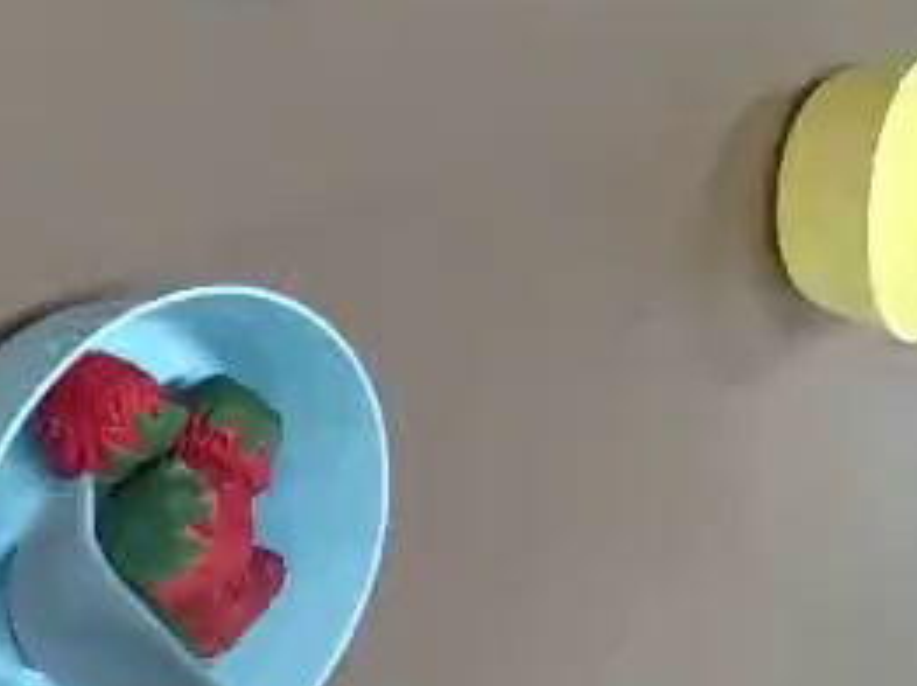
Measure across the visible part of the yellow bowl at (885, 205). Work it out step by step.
True size: about 10.3 cm
Edges: (885, 64), (885, 330)
Size in the image = 330 - 64 = 266 px
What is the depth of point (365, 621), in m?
0.417
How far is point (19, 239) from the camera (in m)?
0.311
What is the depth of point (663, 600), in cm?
54.2
